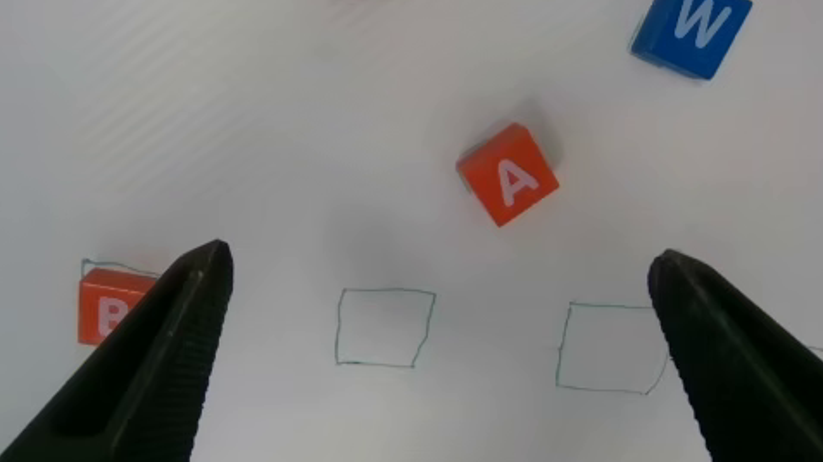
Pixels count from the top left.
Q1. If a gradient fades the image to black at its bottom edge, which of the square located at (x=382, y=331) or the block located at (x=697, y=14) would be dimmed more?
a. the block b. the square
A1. b.

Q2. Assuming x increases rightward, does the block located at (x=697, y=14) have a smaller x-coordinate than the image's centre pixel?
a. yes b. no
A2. b.

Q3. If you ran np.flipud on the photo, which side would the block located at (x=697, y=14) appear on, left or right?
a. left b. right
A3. b.

